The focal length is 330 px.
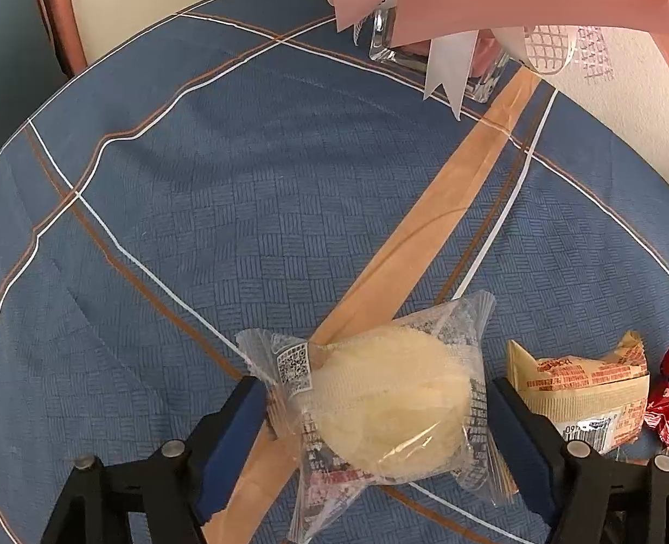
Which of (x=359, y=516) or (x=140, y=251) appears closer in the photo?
(x=359, y=516)

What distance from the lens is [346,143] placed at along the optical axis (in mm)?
190

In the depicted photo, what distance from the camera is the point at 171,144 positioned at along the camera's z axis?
0.185 m

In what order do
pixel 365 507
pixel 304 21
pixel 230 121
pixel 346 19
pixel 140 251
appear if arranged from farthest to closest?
pixel 304 21
pixel 230 121
pixel 140 251
pixel 346 19
pixel 365 507

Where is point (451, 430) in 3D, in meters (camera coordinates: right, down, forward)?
(0.035, 0.048, 0.088)

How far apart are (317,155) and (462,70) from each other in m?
0.096

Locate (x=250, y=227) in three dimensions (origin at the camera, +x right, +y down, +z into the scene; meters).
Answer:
(-0.042, -0.022, 0.161)

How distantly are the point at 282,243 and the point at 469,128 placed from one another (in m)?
0.153

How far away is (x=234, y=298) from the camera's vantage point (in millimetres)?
144

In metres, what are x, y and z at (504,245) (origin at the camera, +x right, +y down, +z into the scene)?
(0.092, -0.016, 0.165)

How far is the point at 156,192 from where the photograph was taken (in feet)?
0.553

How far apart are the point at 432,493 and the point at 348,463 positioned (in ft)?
0.182

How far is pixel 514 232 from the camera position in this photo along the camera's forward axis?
0.169m

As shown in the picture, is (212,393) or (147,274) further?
(147,274)

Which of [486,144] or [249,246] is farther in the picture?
[486,144]

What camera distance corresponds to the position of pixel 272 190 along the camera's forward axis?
17.1 centimetres

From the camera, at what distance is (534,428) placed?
0.230ft

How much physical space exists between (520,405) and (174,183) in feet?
0.636

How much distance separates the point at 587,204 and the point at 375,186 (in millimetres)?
156

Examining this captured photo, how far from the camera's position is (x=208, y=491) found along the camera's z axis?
6.1 centimetres

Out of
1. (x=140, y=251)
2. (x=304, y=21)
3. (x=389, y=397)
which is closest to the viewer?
(x=389, y=397)

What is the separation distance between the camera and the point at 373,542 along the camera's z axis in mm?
103

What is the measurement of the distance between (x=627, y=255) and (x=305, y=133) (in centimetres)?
23.5
